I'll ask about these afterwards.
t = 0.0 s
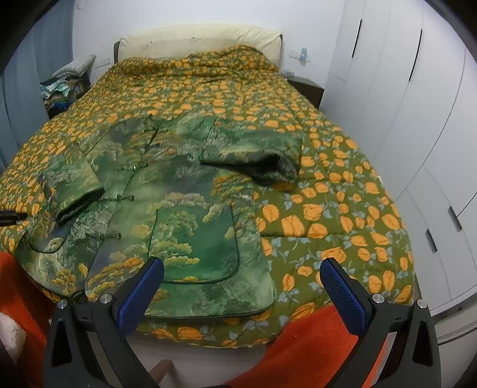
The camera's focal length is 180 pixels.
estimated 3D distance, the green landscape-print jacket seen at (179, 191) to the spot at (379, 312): 0.313 metres
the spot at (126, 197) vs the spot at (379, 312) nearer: The spot at (379, 312)
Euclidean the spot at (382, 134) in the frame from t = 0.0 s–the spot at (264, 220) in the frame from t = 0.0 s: 1.488 metres
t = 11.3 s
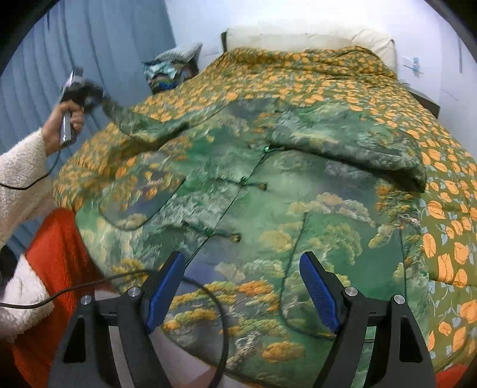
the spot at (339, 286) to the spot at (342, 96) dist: 0.781 metres
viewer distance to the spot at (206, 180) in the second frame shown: 0.281 metres
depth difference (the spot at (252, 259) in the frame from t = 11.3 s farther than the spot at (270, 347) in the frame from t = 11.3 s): 0.060 metres
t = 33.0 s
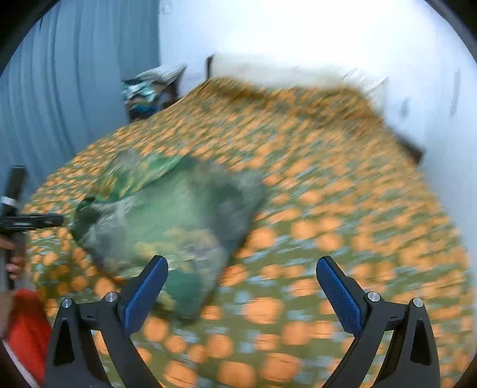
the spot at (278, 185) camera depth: 0.495 metres
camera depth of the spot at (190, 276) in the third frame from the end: 0.219 metres
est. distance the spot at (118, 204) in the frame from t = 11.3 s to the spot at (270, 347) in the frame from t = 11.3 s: 0.305 metres
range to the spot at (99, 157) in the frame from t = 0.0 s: 0.355 metres
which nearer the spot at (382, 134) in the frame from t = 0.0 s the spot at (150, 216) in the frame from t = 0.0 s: The spot at (150, 216) in the frame from t = 0.0 s
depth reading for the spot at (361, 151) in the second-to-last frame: 0.249 metres
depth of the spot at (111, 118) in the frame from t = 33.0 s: 1.294 metres
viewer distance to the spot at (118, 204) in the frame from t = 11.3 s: 0.267 metres
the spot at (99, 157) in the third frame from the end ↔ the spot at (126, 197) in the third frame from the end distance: 0.194 metres
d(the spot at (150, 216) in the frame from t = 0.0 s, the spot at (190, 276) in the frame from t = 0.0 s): 0.120 metres
